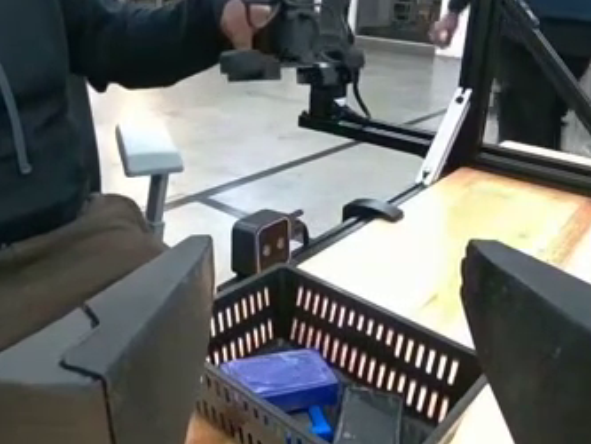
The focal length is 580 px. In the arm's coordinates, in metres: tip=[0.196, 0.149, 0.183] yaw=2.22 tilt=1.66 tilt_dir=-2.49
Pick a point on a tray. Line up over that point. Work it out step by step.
Tray: at (279, 313)
Spot straight below the gripper: below the image
Offset right in the image ≈ -0.003 m
Offset up in the image ≈ 0.246 m
Image right, in the arm's axes = (cos(yaw), sin(yaw)) = (cos(2.22), sin(2.22)) = (-0.605, 0.797)
Image up, in the arm's axes = (-sin(yaw), cos(yaw)) = (-0.797, -0.605)
Move = offset right × image right + offset up × image up = -0.003 × (-0.605, 0.797) + 0.246 × (-0.797, -0.605) = (-0.194, -0.151) m
Target = tip + move = (0.196, 0.149) + (-0.194, -0.151) = (0.002, -0.002) m
Length of the move = √((-0.194)² + (-0.151)²) = 0.246 m
Lined up before moving (within 0.02 m)? 0.246 ≥ 0.02, so no
